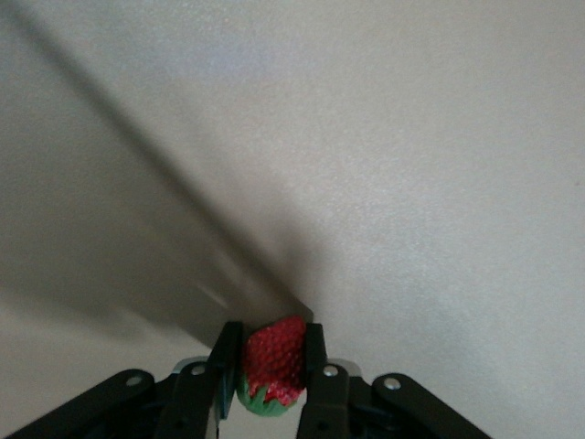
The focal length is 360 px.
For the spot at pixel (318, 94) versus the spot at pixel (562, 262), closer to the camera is the spot at pixel (318, 94).
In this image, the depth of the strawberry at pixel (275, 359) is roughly five inches.
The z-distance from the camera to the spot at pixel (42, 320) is five inches.
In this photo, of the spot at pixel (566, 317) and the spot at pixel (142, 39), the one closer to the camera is the spot at pixel (142, 39).
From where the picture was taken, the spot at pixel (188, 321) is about six inches away.
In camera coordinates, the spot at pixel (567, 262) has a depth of six inches.
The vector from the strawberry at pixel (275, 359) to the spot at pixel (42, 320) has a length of four inches.
